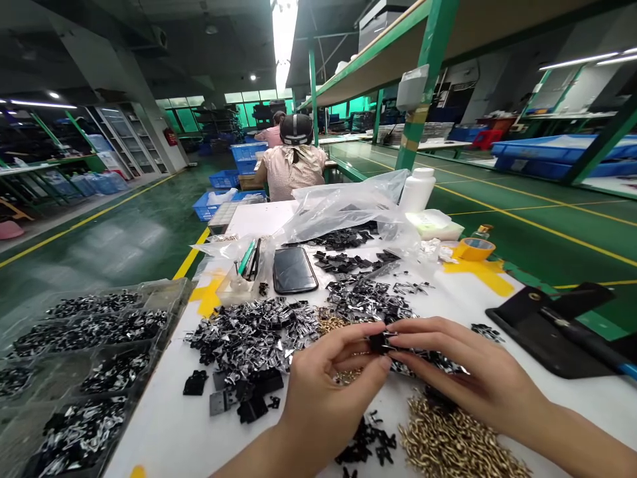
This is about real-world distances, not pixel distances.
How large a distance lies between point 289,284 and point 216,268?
17.5cm

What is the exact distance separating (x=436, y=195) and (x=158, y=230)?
258.9cm

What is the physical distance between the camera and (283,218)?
2.390 ft

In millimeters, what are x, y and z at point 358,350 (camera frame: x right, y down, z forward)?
(37, 139, 205)

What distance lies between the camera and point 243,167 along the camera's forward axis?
113.06 inches

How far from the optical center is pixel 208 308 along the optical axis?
349mm

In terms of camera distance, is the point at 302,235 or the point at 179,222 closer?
the point at 302,235

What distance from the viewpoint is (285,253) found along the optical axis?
531mm

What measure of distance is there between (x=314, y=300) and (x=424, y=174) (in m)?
0.494

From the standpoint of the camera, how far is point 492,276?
43.4 centimetres

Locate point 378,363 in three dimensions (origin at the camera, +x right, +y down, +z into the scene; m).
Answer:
(0.048, 0.136, 0.182)

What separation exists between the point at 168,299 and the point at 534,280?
32.75 inches

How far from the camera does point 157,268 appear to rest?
5.246ft

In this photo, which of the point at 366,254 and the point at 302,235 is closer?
the point at 302,235

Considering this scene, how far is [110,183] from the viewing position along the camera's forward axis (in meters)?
3.266

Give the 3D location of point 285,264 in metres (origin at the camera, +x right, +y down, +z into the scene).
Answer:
(-0.083, 0.086, 0.521)

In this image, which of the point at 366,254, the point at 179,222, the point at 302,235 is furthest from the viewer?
the point at 179,222

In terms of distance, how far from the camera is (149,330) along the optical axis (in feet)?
1.387

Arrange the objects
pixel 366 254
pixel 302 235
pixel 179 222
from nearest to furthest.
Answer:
pixel 302 235 → pixel 366 254 → pixel 179 222

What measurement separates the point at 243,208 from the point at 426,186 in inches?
23.86

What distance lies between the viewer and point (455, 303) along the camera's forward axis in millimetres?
374

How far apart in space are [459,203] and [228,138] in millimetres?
7697
